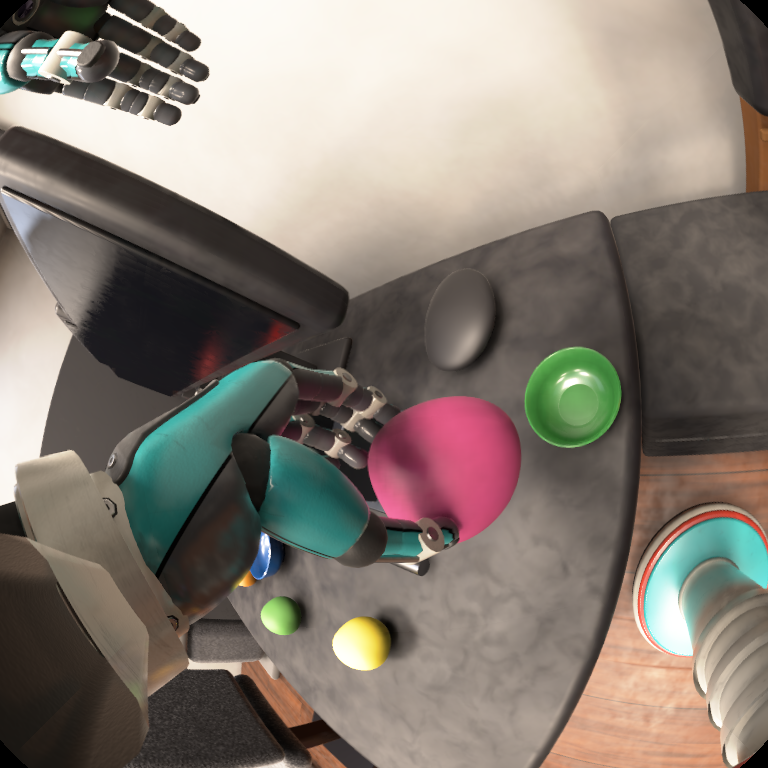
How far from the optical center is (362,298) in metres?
0.524

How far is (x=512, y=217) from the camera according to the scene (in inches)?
30.84

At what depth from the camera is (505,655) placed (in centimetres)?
17.8

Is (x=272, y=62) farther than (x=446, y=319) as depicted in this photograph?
Yes

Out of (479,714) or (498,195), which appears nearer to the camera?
(479,714)

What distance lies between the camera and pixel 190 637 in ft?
3.832

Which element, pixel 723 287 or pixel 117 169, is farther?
pixel 723 287

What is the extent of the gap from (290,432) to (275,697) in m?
2.594

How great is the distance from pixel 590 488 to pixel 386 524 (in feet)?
0.657

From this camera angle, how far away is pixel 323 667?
0.300 meters

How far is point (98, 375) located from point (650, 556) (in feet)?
7.151

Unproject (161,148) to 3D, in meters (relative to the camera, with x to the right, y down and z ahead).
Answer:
(-0.711, -0.753, 0.627)

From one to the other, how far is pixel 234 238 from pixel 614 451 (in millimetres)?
316

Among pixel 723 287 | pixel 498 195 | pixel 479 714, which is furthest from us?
pixel 498 195

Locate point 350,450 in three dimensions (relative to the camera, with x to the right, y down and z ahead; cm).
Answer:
(-1.4, 2.8, 12.9)

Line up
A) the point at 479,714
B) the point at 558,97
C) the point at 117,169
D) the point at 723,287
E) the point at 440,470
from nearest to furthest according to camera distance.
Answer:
the point at 440,470 < the point at 117,169 < the point at 479,714 < the point at 723,287 < the point at 558,97

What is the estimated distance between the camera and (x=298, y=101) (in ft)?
1.721

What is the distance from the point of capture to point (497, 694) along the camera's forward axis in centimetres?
16.1

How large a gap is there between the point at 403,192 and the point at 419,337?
637 mm

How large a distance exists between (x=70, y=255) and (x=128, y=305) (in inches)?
3.92

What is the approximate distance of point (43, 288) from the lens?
111.7 centimetres

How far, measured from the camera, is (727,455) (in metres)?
0.464

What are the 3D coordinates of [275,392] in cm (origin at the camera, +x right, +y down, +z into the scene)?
(-2.6, 0.2, 7.2)
